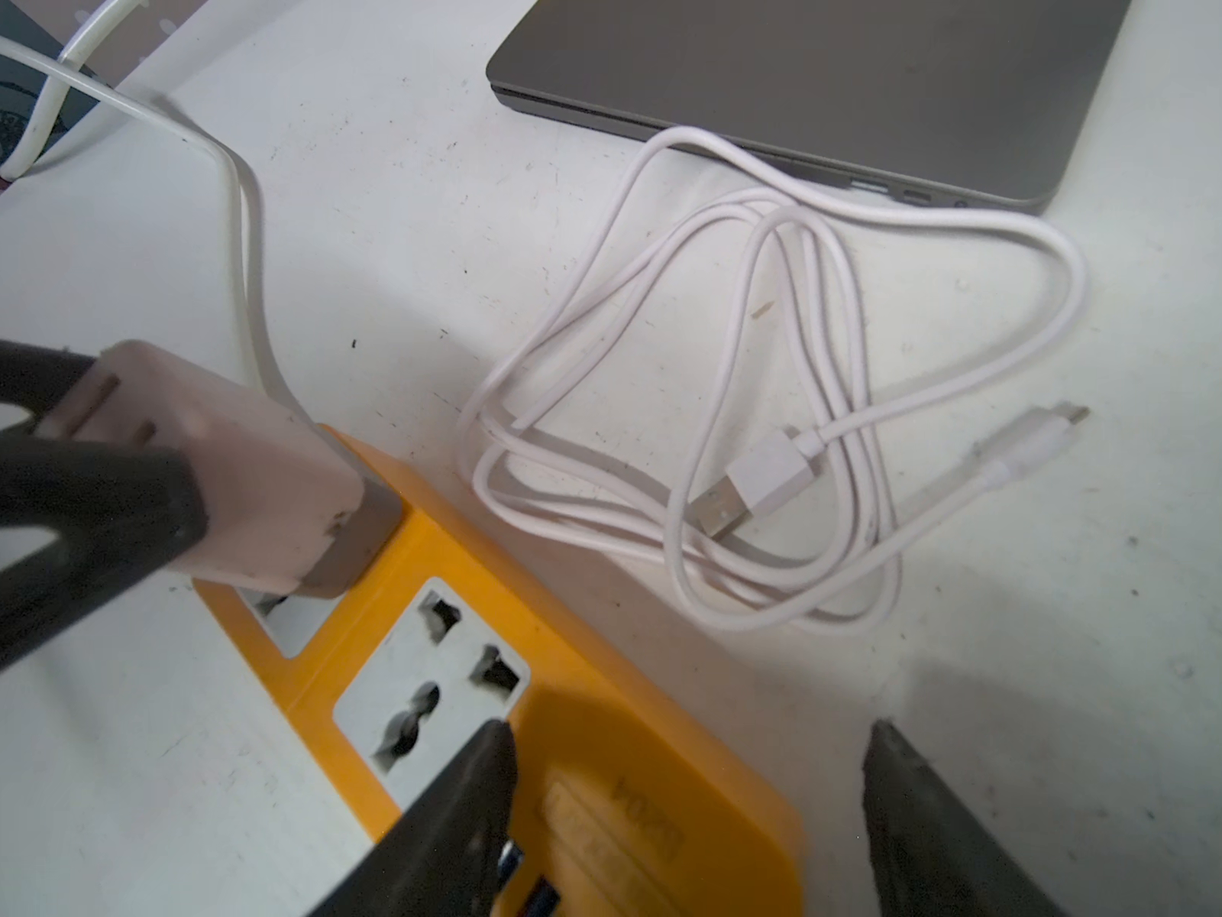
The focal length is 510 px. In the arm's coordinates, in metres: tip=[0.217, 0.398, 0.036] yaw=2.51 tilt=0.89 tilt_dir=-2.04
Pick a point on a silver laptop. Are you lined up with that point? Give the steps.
Silver laptop: pixel (918, 100)
Going straight down, the gripper lands at: (683, 748)
Gap right in the image: about 0.070 m
Gap up in the image: about 0.165 m
Image right, in the arm's axes = (cos(yaw), sin(yaw)) = (cos(2.51), sin(2.51)) = (-0.807, 0.590)
Image up, in the arm's axes = (-sin(yaw), cos(yaw)) = (-0.590, -0.807)
Move = gap right * image right + gap up * image up = 0.070 * (-0.807, 0.590) + 0.165 * (-0.590, -0.807) = (-0.154, -0.092) m
New position = tip + move = (0.217, 0.398) + (-0.154, -0.092) = (0.063, 0.306) m
Distance to move = sqrt((-0.154)^2 + (-0.092)^2) = 0.179 m
Lined up (within 0.02 m)? 0.179 >= 0.02, so no
